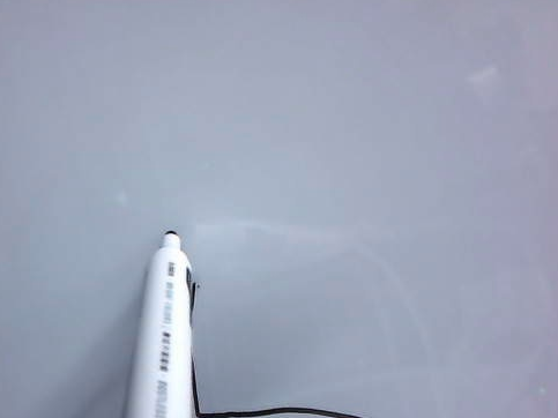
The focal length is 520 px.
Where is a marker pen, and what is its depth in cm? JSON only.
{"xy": [157, 377], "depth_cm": 11.1}
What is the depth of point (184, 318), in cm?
13.6
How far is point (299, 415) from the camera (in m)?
0.187
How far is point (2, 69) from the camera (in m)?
0.202
